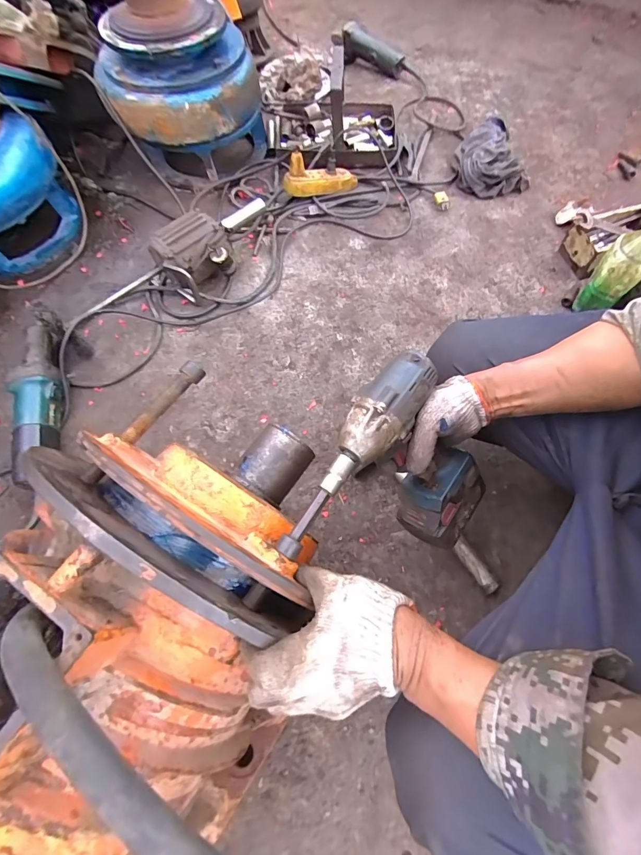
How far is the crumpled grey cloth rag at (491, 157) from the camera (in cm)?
101.7
